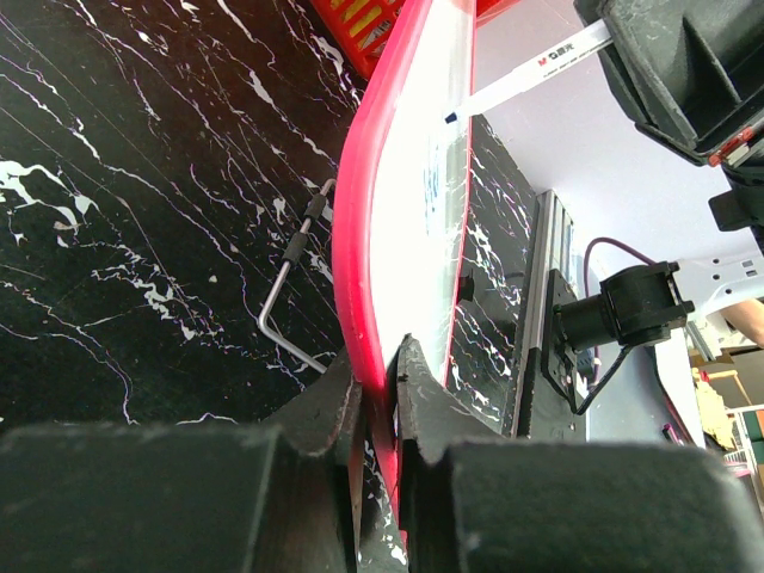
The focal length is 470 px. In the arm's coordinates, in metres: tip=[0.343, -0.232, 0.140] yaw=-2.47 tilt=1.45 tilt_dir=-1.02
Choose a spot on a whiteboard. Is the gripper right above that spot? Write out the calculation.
Whiteboard: at (412, 239)
Where the gripper would land: (377, 351)
Gap right in the picture: about -0.007 m, after correcting for the viewing angle (in raw pixels, the point is right of the landing spot)
Gap up in the picture: about 0.028 m
Picture right, in the arm's axes = (cos(yaw), sin(yaw)) = (cos(-2.47), sin(-2.47)) = (-0.783, -0.622)
Picture up, in the arm's axes = (-sin(yaw), cos(yaw)) = (0.622, -0.783)
Move = gap right * picture right + gap up * picture up = -0.007 * (-0.783, -0.622) + 0.028 * (0.622, -0.783) = (0.023, -0.018) m
Goal = tip + move = (0.343, -0.232) + (0.023, -0.018) = (0.366, -0.250) m
Length of the move = sqrt(0.023^2 + (-0.018)^2) = 0.029 m
Lined up (within 0.02 m)? 0.029 >= 0.02, so no
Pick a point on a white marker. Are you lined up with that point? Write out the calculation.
White marker: at (538, 66)
Where the gripper would land: (377, 351)
Gap right in the picture: about 0.028 m
Gap up in the picture: about 0.113 m
Picture right, in the arm's axes = (cos(yaw), sin(yaw)) = (cos(-2.47), sin(-2.47)) = (-0.783, -0.622)
Picture up, in the arm's axes = (-sin(yaw), cos(yaw)) = (0.622, -0.783)
Move = gap right * picture right + gap up * picture up = 0.028 * (-0.783, -0.622) + 0.113 * (0.622, -0.783) = (0.048, -0.106) m
Goal = tip + move = (0.343, -0.232) + (0.048, -0.106) = (0.391, -0.338) m
Length of the move = sqrt(0.048^2 + (-0.106)^2) = 0.116 m
Lined up (within 0.02 m)? 0.116 >= 0.02, so no
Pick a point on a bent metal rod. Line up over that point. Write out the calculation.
Bent metal rod: at (295, 247)
Where the gripper would land: (377, 351)
Gap right in the picture: about 0.044 m, after correcting for the viewing angle (in raw pixels, the point is left of the landing spot)
Gap up in the picture: about 0.130 m
Picture right, in the arm's axes = (cos(yaw), sin(yaw)) = (cos(-2.47), sin(-2.47)) = (-0.783, -0.622)
Picture up, in the arm's axes = (-sin(yaw), cos(yaw)) = (0.622, -0.783)
Move = gap right * picture right + gap up * picture up = 0.044 * (-0.783, -0.622) + 0.130 * (0.622, -0.783) = (0.046, -0.129) m
Goal = tip + move = (0.343, -0.232) + (0.046, -0.129) = (0.389, -0.361) m
Length of the move = sqrt(0.046^2 + (-0.129)^2) = 0.137 m
Already lined up (within 0.02 m)? 0.137 >= 0.02, so no
